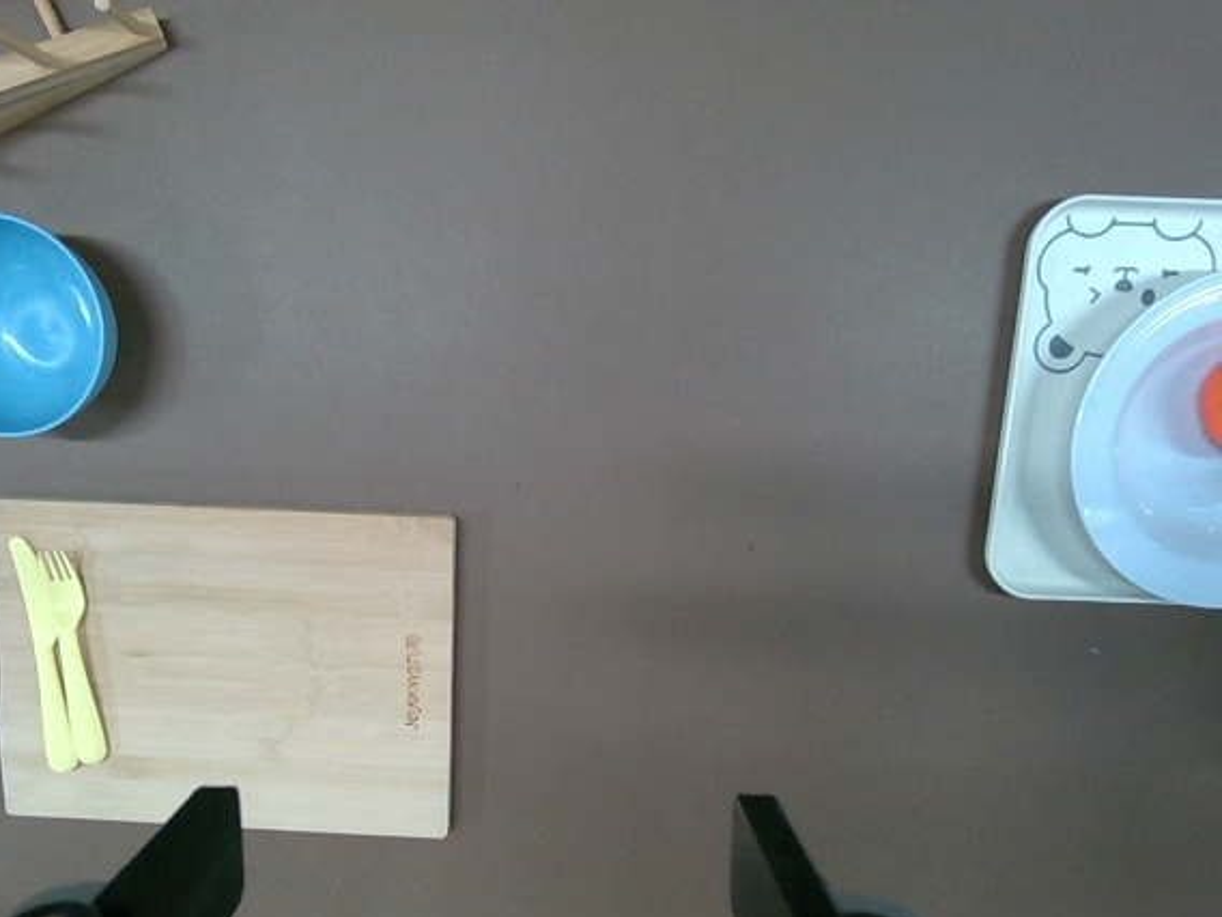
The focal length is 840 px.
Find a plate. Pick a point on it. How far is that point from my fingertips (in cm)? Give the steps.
Where the fingertips would meet: pixel (487, 841), depth ≈ 16.4 cm
Plate: pixel (1143, 461), depth ≈ 56.6 cm
Ahead = object depth − fingertip depth = 56.6 − 16.4 = 40.2 cm
Right of the fingertips ≈ 42.4 cm
Down from the fingertips ≈ -10.6 cm
Straight-line distance = √(ahead² + right² + down²) = √(40.2² + 42.4² + (-10.6)²) = 59.4 cm
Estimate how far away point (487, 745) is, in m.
0.609
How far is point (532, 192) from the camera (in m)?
0.541
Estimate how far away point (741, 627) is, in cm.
59.1
